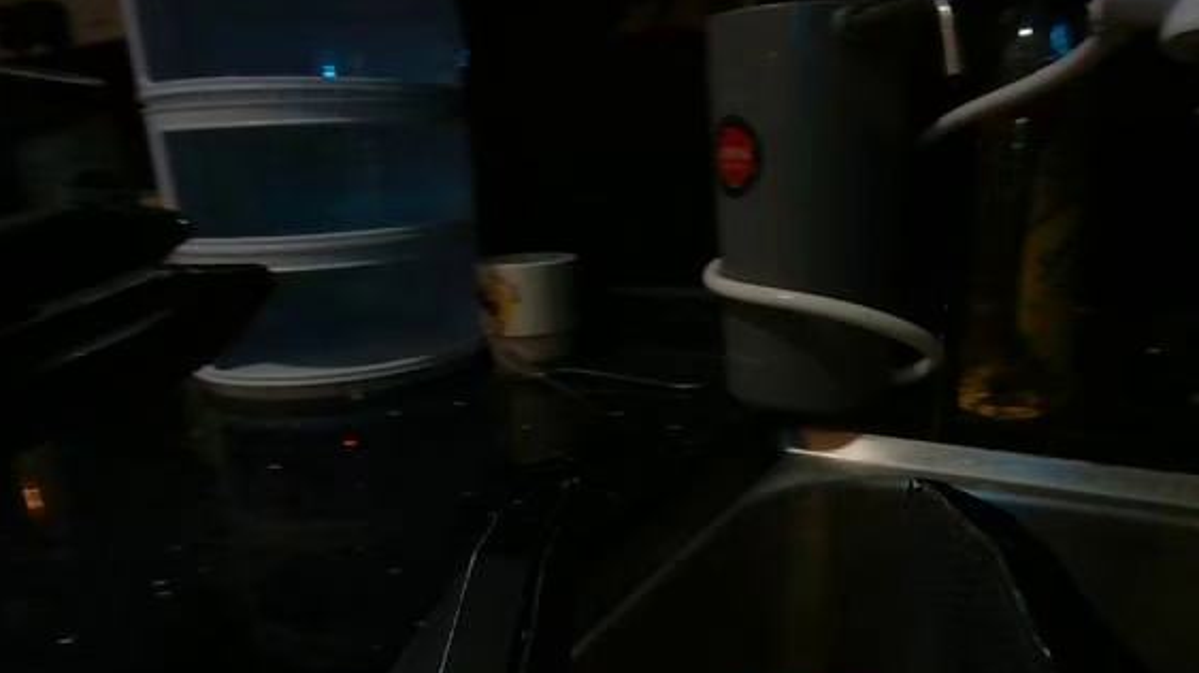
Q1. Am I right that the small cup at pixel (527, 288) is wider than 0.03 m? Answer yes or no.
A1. Yes.

